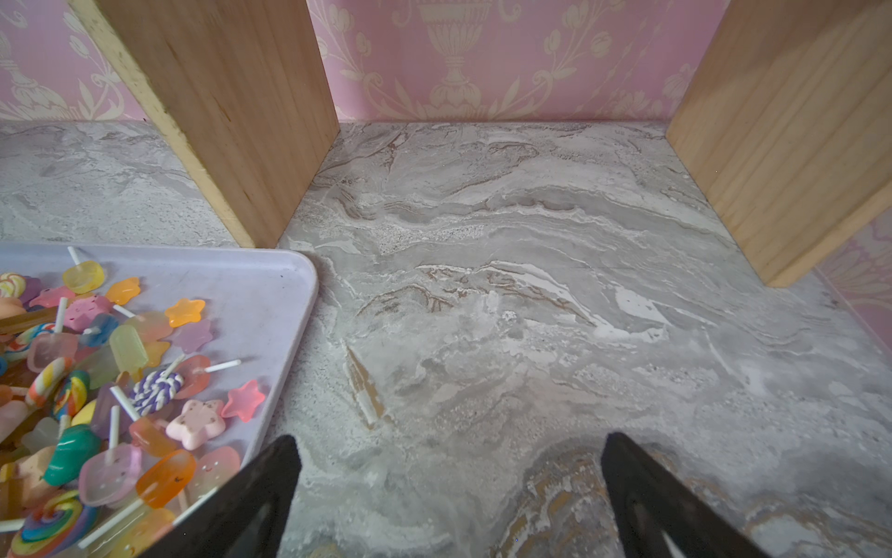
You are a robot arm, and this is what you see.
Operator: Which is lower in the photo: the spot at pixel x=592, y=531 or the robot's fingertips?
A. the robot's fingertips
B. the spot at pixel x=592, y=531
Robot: B
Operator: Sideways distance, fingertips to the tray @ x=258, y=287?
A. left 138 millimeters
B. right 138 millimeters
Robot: A
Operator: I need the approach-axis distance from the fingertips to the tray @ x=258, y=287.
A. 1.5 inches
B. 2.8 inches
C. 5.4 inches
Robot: C
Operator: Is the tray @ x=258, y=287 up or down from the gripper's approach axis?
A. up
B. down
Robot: B
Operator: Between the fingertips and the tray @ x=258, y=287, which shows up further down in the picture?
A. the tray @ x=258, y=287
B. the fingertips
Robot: B
